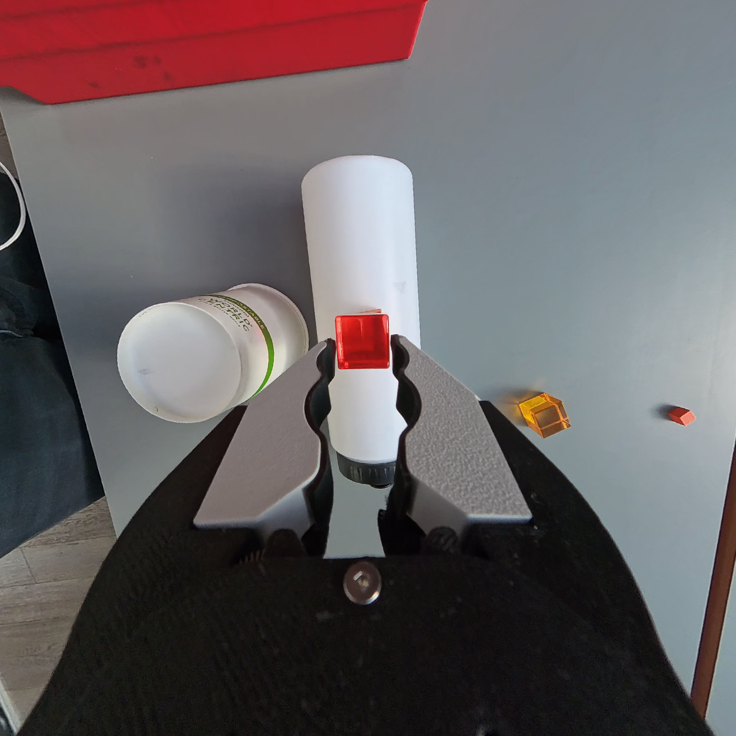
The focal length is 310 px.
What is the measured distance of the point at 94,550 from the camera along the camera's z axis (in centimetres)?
116.3

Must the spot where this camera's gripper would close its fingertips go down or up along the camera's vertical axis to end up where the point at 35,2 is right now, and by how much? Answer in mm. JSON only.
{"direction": "up", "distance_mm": 158}

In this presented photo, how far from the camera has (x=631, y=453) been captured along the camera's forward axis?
0.281 metres

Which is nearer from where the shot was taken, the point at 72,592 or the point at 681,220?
the point at 681,220

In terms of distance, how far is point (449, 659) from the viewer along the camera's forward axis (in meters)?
0.042

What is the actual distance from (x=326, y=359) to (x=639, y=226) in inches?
11.07

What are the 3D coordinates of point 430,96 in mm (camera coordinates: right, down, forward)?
(46, -198, 225)

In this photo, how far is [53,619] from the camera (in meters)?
1.227

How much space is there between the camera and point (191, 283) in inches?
9.90

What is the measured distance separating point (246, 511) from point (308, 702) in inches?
1.33

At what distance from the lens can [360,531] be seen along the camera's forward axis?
11.72 inches

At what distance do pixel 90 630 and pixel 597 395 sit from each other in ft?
1.085

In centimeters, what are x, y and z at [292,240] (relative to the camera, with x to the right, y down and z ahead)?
(-6.0, -10.1, 24.5)

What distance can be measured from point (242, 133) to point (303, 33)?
0.249 feet

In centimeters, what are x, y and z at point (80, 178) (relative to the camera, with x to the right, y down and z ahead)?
(-21.9, -14.4, 23.5)

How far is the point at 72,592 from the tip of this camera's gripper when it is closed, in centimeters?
179.2

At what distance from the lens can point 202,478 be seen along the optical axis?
7.2 centimetres

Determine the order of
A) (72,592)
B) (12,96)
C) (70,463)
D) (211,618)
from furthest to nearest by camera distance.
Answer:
(72,592)
(70,463)
(12,96)
(211,618)

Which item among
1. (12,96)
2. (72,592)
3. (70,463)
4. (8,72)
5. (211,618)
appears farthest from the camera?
(72,592)

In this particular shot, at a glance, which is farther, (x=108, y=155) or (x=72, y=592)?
(x=72, y=592)

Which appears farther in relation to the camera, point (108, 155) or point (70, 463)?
point (70, 463)

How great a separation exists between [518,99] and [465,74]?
4.3 cm

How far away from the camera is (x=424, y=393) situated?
0.322 feet

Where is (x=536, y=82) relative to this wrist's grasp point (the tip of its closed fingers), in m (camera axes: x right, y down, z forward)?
(0.123, -0.193, 0.070)

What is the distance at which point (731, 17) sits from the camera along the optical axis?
0.214 metres

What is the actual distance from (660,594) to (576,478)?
0.532ft

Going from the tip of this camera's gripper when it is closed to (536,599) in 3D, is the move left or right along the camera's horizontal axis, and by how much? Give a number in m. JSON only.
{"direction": "right", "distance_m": 0.028}
